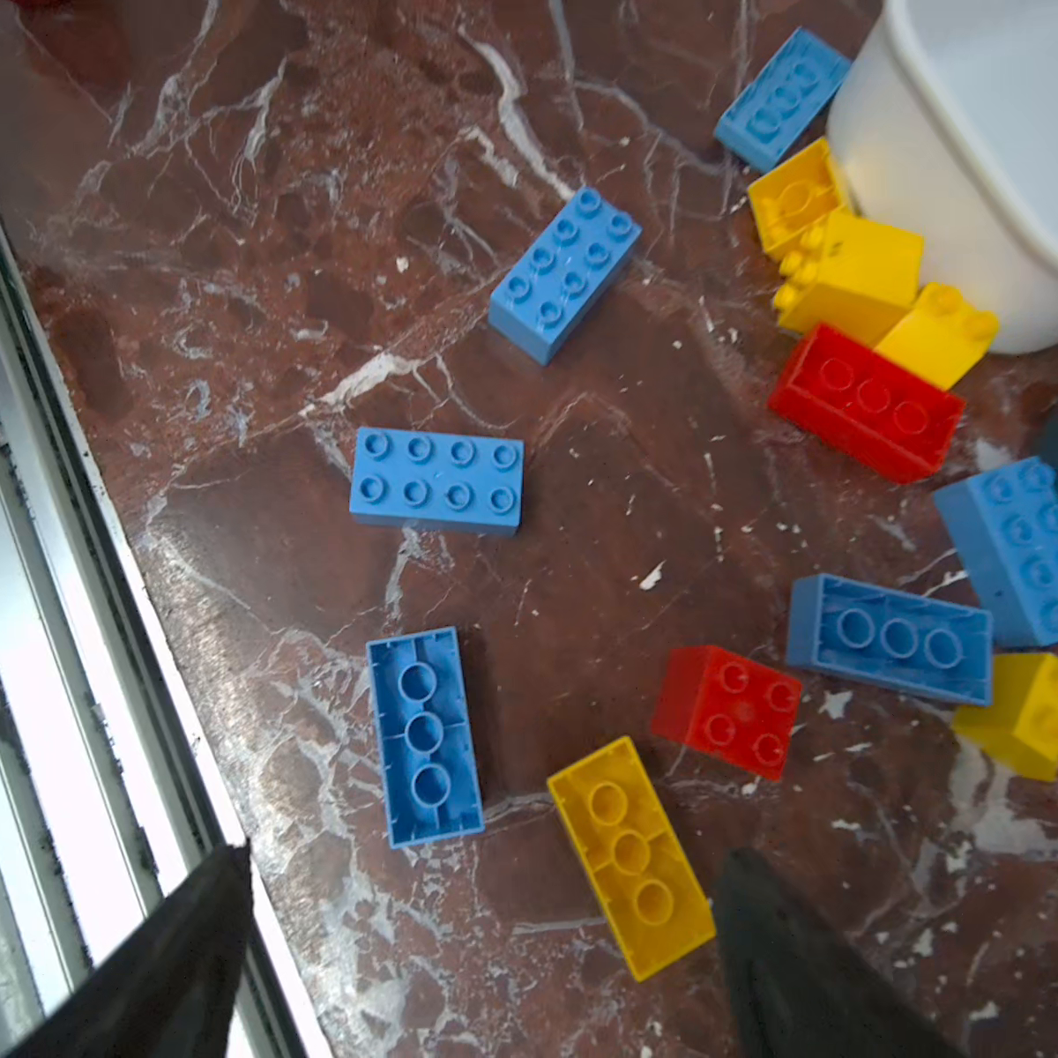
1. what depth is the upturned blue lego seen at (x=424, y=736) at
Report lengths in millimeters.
211 millimetres.
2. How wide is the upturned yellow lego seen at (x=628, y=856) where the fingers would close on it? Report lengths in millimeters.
33 millimetres.
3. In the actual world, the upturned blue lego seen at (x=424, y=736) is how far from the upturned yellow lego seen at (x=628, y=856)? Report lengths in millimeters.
79 millimetres.
